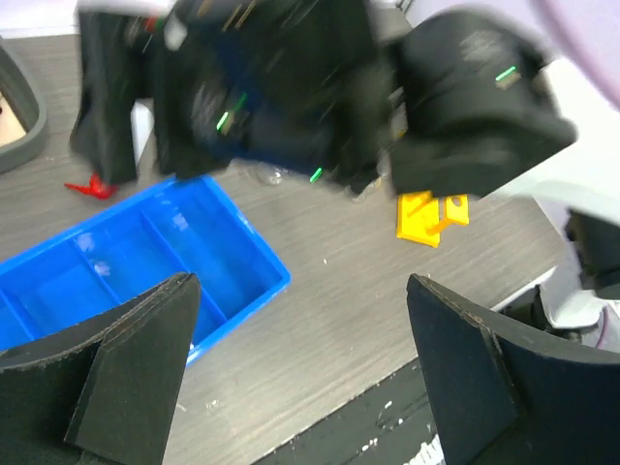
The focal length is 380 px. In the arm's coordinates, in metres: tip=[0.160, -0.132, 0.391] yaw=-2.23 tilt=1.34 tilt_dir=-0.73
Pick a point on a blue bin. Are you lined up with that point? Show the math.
Blue bin: at (177, 227)
Where the gripper would land if it went straight down: (214, 376)
Error right in the image ≈ -0.072 m
Error up in the image ≈ 0.196 m
Image right, in the arm's axes = (cos(yaw), sin(yaw)) = (cos(-2.23), sin(-2.23)) = (-0.612, -0.790)
Image up, in the arm's axes = (-sin(yaw), cos(yaw)) = (0.790, -0.612)
Move = error right · image right + error up · image up = -0.072 · (-0.612, -0.790) + 0.196 · (0.790, -0.612) = (0.199, -0.063) m
Goal = tip + move = (0.160, -0.132) + (0.199, -0.063) = (0.359, -0.195) m
Distance to move = √(0.199² + (-0.063)²) = 0.209 m
Lined up (within 0.02 m)? 0.209 ≥ 0.02, so no
